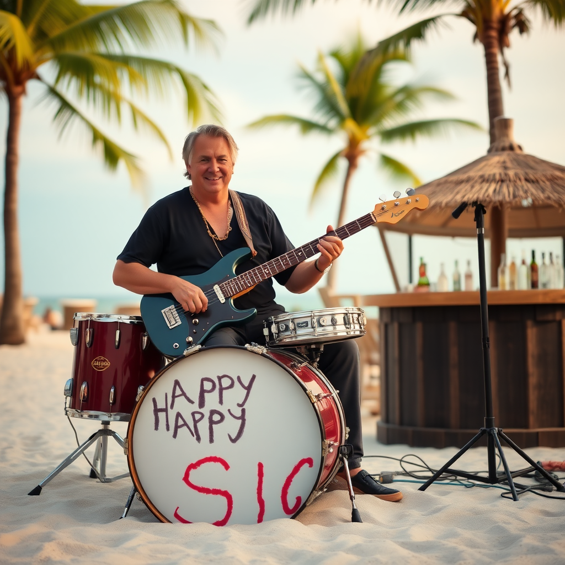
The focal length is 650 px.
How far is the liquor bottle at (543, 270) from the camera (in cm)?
586.3
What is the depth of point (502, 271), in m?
5.957
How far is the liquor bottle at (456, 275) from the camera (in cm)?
633.6
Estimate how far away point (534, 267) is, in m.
5.957
